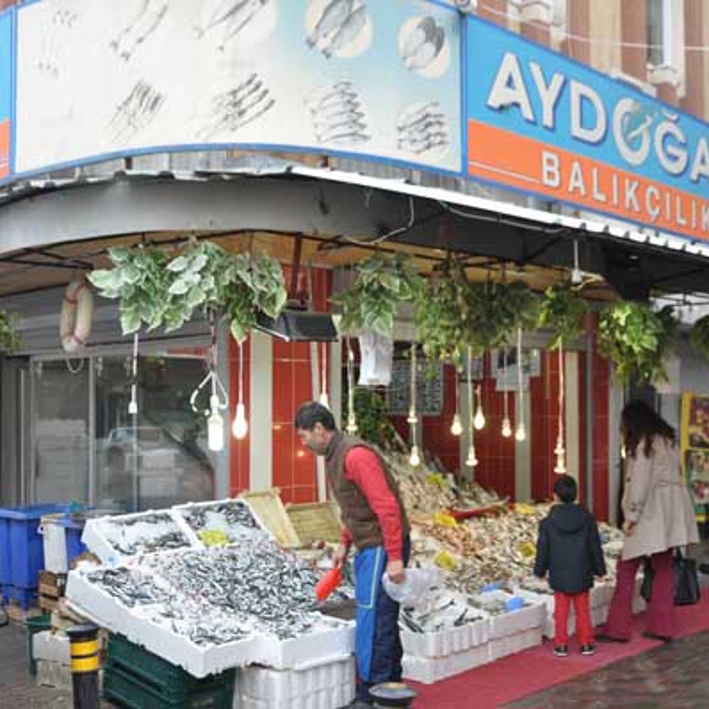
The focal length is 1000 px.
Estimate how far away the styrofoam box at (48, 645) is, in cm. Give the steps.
Opposite edges: (32, 648), (69, 648)
Real size: about 25.9 cm
Size in the image = 69 - 32 = 37 px
Depth = focal length * real size / size in the image = 1000 * 25.9 / 37 = 700.0 cm
